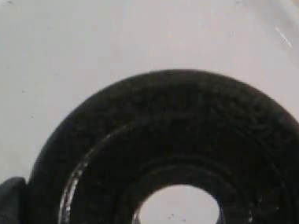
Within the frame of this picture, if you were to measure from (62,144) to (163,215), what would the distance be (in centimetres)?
2.9

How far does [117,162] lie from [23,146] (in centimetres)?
15.0

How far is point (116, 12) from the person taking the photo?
0.220 m

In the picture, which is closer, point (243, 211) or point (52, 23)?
point (243, 211)

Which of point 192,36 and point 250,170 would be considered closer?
point 250,170

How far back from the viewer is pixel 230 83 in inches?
3.66

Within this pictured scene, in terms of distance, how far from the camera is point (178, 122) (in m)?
0.094

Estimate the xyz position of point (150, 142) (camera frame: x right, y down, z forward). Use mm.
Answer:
(0, 7, 95)

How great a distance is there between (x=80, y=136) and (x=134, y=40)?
0.448ft

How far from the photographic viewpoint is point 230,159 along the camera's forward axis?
0.310ft

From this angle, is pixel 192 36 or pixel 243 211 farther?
pixel 192 36

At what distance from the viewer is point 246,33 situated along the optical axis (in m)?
0.224

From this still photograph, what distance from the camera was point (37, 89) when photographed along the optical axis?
22.6cm

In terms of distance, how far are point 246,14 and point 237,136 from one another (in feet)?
0.485

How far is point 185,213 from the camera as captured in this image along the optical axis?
0.331 ft

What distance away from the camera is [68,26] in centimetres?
22.1

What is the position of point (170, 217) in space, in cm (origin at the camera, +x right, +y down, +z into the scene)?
(0.5, 2.5, 9.2)
